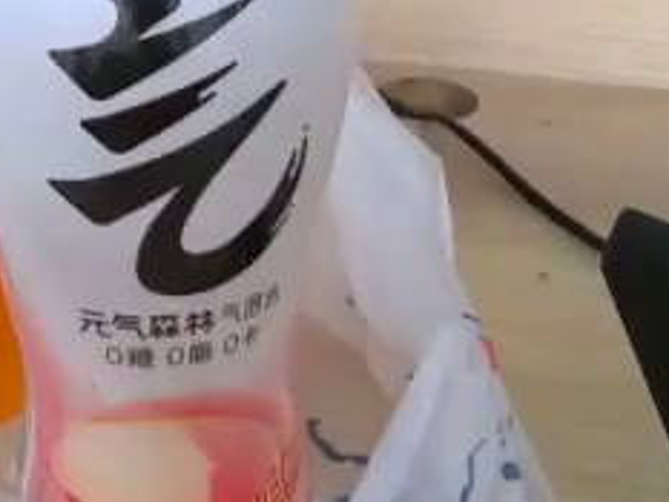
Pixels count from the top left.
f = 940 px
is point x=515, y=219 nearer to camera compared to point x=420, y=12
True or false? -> true
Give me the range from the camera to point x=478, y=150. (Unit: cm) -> 40.4 centimeters
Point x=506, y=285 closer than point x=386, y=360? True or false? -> false
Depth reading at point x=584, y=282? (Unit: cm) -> 33.5 centimeters
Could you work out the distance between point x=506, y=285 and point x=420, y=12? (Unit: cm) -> 17.9 centimeters
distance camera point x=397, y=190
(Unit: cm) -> 24.5 centimeters
